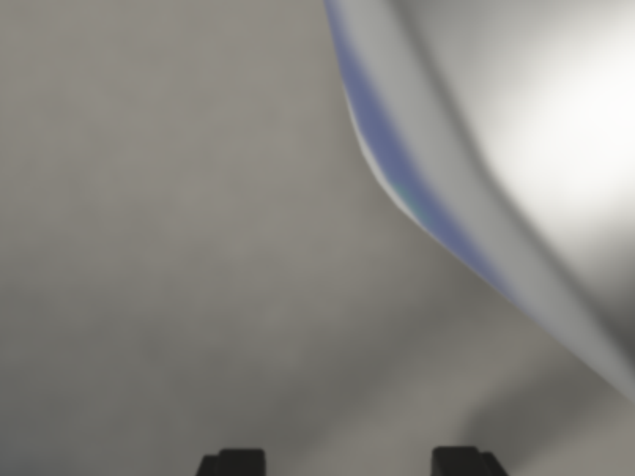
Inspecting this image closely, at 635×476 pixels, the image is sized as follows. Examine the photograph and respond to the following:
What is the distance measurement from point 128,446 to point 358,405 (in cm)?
4.6

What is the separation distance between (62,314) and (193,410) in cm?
3.2

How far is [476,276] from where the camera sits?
0.130 m

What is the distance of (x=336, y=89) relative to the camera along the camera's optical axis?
12.9cm

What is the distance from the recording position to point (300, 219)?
0.431ft

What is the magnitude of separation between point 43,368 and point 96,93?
0.054 meters

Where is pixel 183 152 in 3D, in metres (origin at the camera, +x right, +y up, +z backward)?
(-0.025, 0.016, -0.132)

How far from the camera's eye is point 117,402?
0.137m

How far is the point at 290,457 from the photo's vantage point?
5.31 inches

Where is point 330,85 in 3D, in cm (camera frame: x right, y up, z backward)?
(0.2, 2.8, -12.9)

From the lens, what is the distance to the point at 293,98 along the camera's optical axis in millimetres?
130

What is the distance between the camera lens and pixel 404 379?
0.434 feet

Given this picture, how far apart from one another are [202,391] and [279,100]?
2.26 inches

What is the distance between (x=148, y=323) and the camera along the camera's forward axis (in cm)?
13.5
